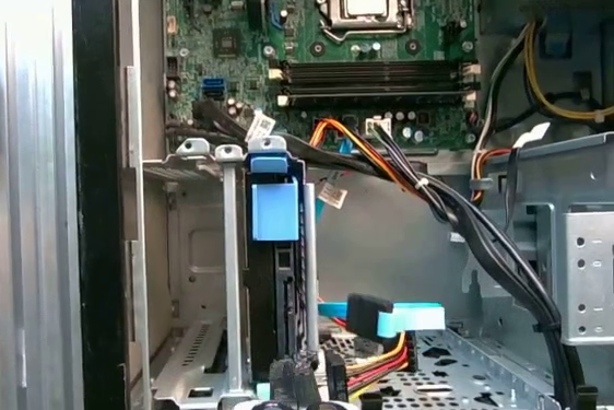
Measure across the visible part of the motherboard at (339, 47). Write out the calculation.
Real size ≈ 24.1 cm
Edge pixels: (166, 47), (474, 47)
Apparent size = 474 - 166 = 308 px
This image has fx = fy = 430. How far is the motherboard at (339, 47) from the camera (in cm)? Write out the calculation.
Depth = focal length × real size / apparent size = 430 × 24.1 / 308 = 33.6 cm
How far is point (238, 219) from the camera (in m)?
0.20
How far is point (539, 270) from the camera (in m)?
0.34
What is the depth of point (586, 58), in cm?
34.7
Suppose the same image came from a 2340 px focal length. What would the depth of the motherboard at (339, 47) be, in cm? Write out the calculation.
Depth = focal length × real size / apparent size = 2340 × 24.1 / 308 = 183.1 cm
